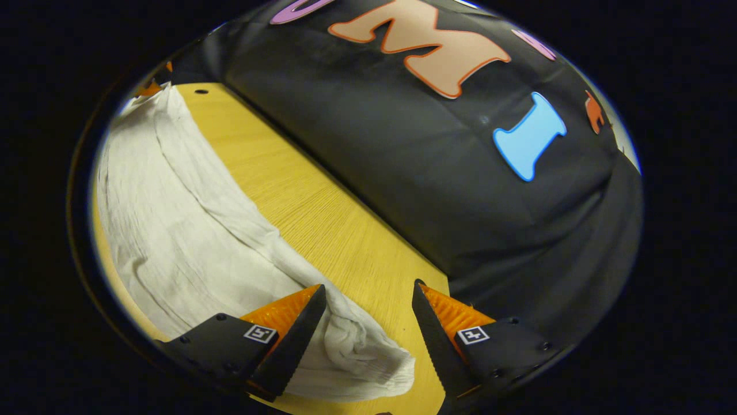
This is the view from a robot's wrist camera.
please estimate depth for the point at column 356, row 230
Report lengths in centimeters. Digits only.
37.1

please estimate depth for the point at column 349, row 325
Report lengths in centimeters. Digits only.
17.4

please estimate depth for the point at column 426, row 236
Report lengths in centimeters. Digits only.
46.6

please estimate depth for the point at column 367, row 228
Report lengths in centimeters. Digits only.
41.0

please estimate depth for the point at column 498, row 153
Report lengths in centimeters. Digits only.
30.1

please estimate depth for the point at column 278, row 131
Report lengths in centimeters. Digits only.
43.5

